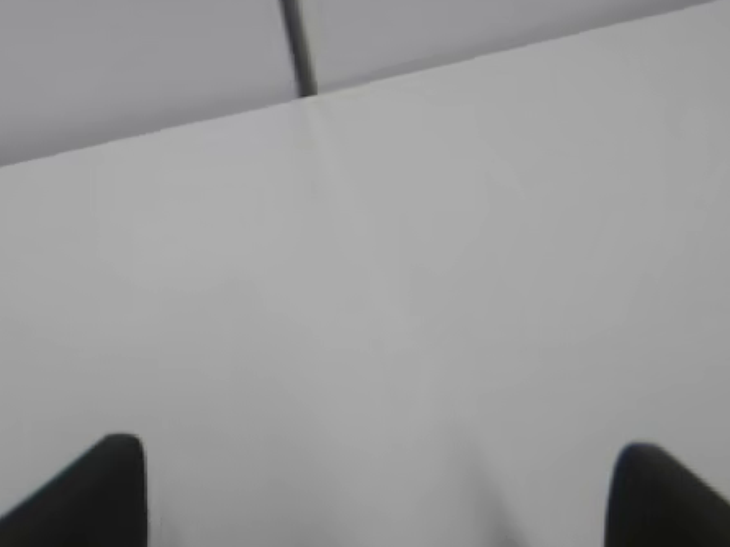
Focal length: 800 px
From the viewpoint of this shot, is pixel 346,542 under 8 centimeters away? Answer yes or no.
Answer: No.
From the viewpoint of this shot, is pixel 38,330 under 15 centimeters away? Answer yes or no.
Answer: No.
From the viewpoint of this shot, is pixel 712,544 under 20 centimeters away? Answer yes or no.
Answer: Yes.
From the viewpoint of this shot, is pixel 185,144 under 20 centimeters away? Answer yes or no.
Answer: No.
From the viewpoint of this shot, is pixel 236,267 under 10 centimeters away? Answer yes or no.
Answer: No.
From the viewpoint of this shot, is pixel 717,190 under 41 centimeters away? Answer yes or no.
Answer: Yes.
